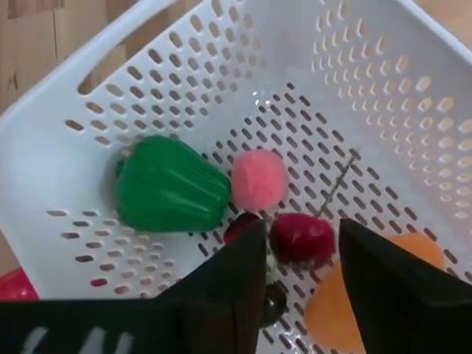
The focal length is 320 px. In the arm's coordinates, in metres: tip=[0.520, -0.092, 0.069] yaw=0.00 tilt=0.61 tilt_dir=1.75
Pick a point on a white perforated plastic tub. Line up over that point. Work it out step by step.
White perforated plastic tub: pixel (467, 127)
Spot straight below the gripper: (311, 240)
Error right in the image ≈ 0.058 m
Error up in the image ≈ 0.037 m
Image right, in the arm's axes = (cos(yaw), sin(yaw)) = (cos(0.00), sin(0.00)) = (1.000, 0.000)
Image up, in the arm's axes = (-sin(yaw), cos(yaw)) = (0.000, 1.000)
Move = error right * image right + error up * image up = 0.058 * (1.000, 0.000) + 0.037 * (0.000, 1.000) = (0.058, 0.037) m
Target = tip + move = (0.520, -0.092) + (0.058, 0.037) = (0.578, -0.055) m
Distance to move = sqrt(0.058^2 + 0.037^2) = 0.069 m
Lined up before moving (within 0.02 m)? 0.069 >= 0.02, so no
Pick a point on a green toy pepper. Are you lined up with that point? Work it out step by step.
Green toy pepper: pixel (167, 185)
Spot straight below the gripper: (311, 240)
Error right in the image ≈ -0.065 m
Error up in the image ≈ 0.024 m
Image right, in the arm's axes = (cos(yaw), sin(yaw)) = (cos(0.00), sin(0.00)) = (1.000, 0.000)
Image up, in the arm's axes = (-sin(yaw), cos(yaw)) = (0.000, 1.000)
Move = error right * image right + error up * image up = -0.065 * (1.000, 0.000) + 0.024 * (0.000, 1.000) = (-0.065, 0.024) m
Target = tip + move = (0.520, -0.092) + (-0.065, 0.024) = (0.455, -0.068) m
Distance to move = sqrt((-0.065)^2 + 0.024^2) = 0.069 m
Lined up (within 0.02 m)? 0.069 >= 0.02, so no
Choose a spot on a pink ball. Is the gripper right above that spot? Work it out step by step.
Pink ball: pixel (258, 178)
Spot straight below the gripper: (311, 240)
Error right in the image ≈ -0.026 m
Error up in the image ≈ 0.029 m
Image right, in the arm's axes = (cos(yaw), sin(yaw)) = (cos(0.00), sin(0.00)) = (1.000, 0.000)
Image up, in the arm's axes = (-sin(yaw), cos(yaw)) = (0.000, 1.000)
Move = error right * image right + error up * image up = -0.026 * (1.000, 0.000) + 0.029 * (0.000, 1.000) = (-0.026, 0.029) m
Target = tip + move = (0.520, -0.092) + (-0.026, 0.029) = (0.494, -0.063) m
Distance to move = sqrt((-0.026)^2 + 0.029^2) = 0.039 m
Lined up (within 0.02 m)? 0.039 >= 0.02, so no
